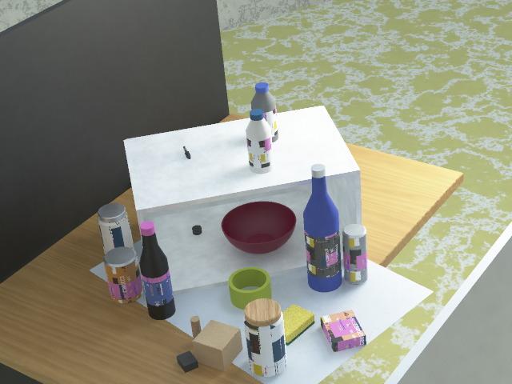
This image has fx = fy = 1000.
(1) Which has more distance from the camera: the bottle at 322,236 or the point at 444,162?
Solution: The farther one is the point at 444,162.
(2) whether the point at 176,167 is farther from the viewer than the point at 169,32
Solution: no
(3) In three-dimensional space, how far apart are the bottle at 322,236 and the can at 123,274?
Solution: Estimated: 0.44 metres.
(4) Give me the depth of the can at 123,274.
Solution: The camera is 2.18 metres from the can at 123,274.
